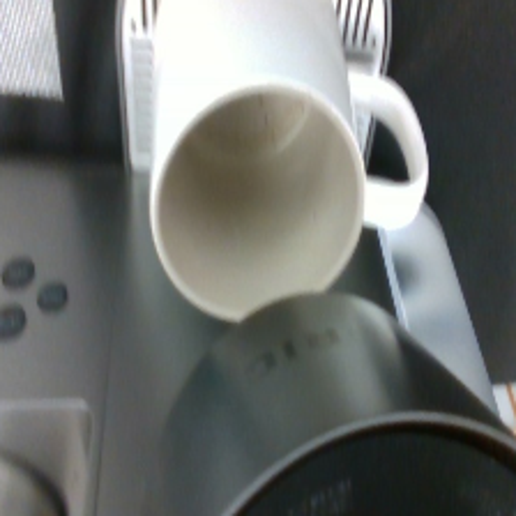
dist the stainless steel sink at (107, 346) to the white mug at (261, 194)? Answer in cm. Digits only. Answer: 10
